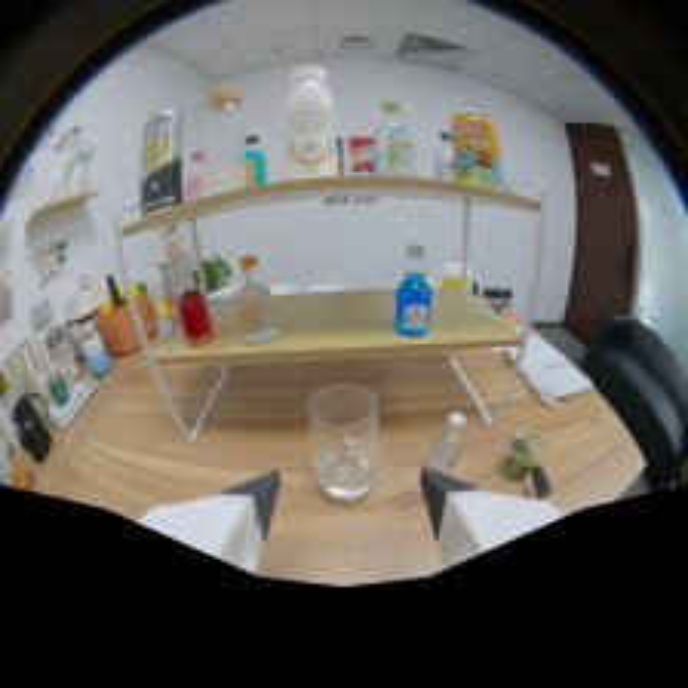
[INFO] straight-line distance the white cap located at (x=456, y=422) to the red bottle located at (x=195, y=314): 31.6 centimeters
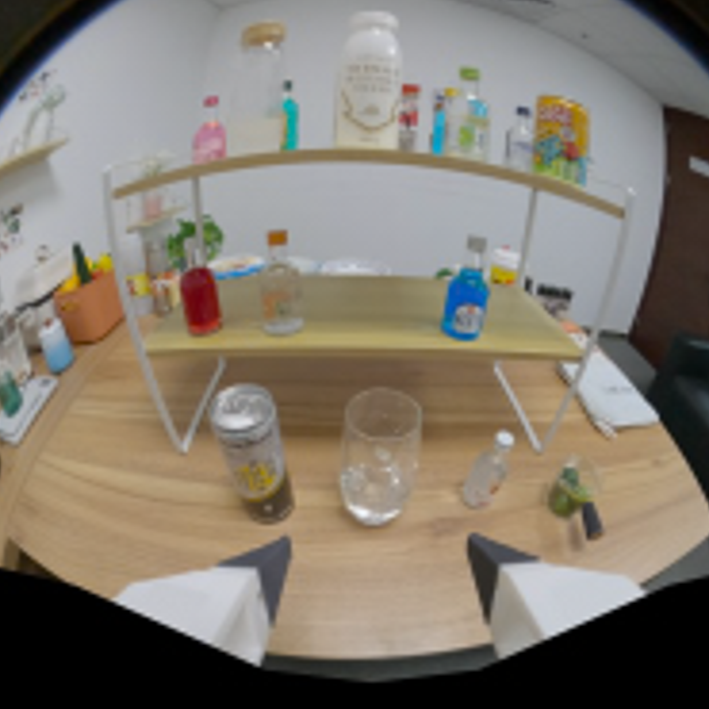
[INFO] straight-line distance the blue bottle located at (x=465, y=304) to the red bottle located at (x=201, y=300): 25.0 centimeters
